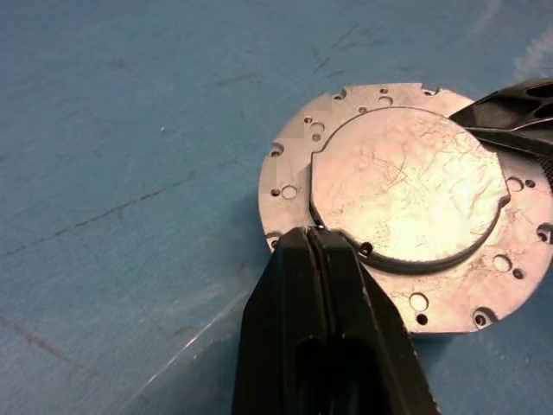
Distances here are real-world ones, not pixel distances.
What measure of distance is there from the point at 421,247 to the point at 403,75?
0.584 ft

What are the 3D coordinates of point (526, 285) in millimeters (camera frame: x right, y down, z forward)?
(71, 21, 95)

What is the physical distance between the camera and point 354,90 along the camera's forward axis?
0.134 metres

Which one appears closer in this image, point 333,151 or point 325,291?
point 325,291

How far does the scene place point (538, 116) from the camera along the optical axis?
0.120 m

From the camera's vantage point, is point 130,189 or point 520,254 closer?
point 520,254

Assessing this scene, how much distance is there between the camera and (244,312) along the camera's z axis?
0.234 feet

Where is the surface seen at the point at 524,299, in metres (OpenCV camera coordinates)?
(0.069, 0.025, 0.094)

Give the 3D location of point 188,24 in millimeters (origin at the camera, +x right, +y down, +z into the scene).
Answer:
(-58, -124, 224)

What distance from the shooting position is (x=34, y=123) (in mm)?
161

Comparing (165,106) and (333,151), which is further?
(165,106)

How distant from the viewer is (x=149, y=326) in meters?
0.120

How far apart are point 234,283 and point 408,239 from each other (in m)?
0.068

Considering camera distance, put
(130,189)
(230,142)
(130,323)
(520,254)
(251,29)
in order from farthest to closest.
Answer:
(251,29) > (230,142) > (130,189) > (130,323) > (520,254)

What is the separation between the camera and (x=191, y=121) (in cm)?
17.7

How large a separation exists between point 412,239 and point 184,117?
131mm

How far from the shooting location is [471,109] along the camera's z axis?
0.407ft

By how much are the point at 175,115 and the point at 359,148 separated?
107 mm

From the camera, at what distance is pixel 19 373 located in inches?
4.16

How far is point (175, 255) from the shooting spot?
0.446ft

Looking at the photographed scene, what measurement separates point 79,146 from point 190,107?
0.058 metres

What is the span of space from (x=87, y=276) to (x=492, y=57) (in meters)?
0.322

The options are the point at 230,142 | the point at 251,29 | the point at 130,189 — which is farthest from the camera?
the point at 251,29
